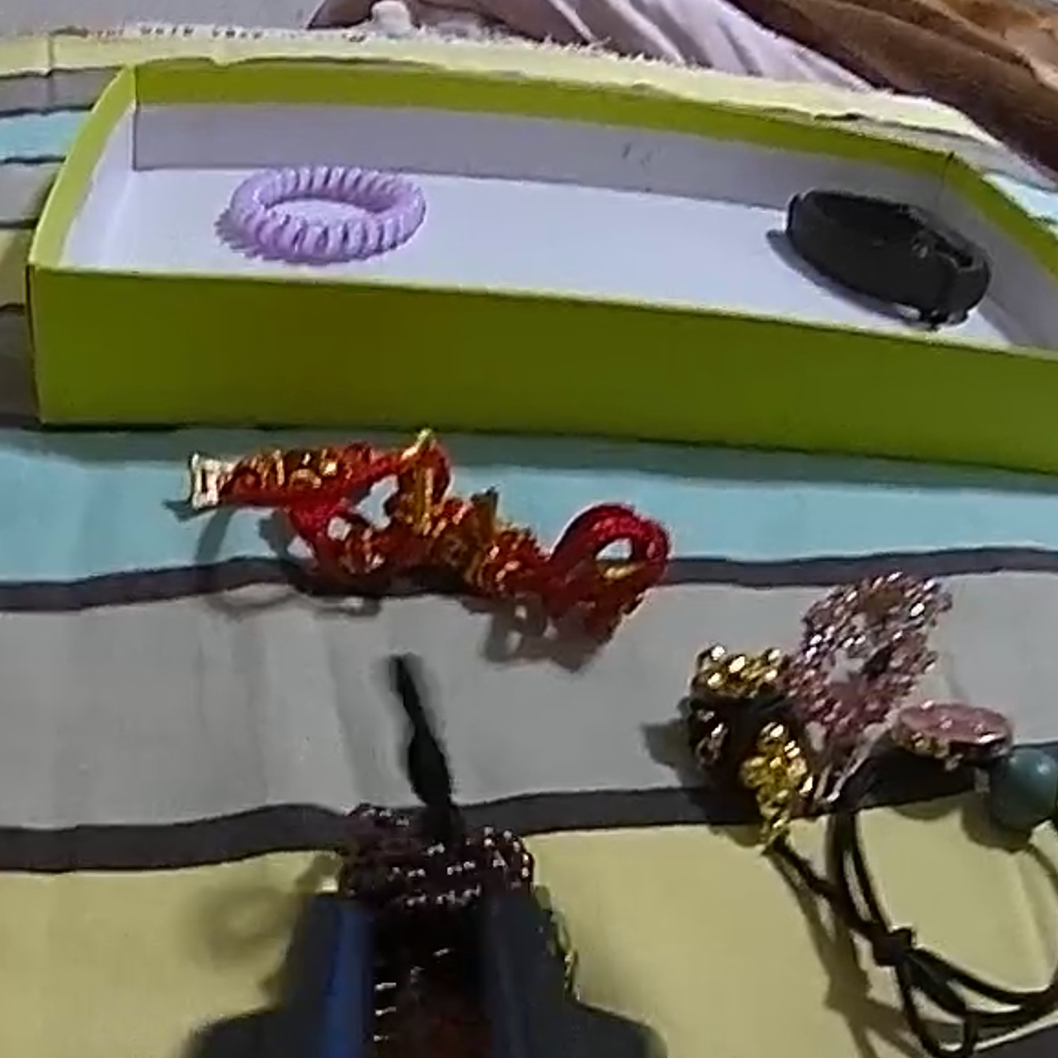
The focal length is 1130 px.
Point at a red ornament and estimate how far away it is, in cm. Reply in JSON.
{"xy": [435, 538], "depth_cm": 19.0}
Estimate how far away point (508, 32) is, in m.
0.681
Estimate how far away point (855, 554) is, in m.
0.213
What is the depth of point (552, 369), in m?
0.216
